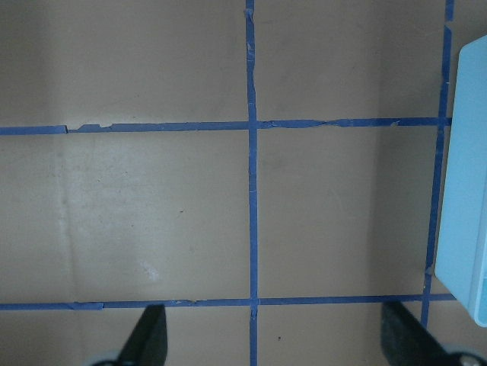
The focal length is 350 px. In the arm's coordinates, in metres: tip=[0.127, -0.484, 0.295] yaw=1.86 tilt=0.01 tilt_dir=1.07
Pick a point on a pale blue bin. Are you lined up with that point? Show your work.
Pale blue bin: at (460, 270)
Where the gripper would land: (252, 200)
Offset right in the picture ~ 0.244 m
Offset up in the picture ~ -0.082 m
Picture right, in the arm's axes = (cos(yaw), sin(yaw)) = (cos(1.86), sin(1.86)) = (-0.285, 0.958)
Picture up, in the arm's axes = (-sin(yaw), cos(yaw)) = (-0.958, -0.285)
Move = offset right * picture right + offset up * picture up = 0.244 * (-0.285, 0.958) + (-0.082) * (-0.958, -0.285) = (0.009, 0.257) m
New position = tip + move = (0.127, -0.484) + (0.009, 0.257) = (0.136, -0.227) m
Distance to move = sqrt(0.009**2 + 0.257**2) = 0.257 m
Lined up (within 0.02 m)? 0.257 >= 0.02, so no
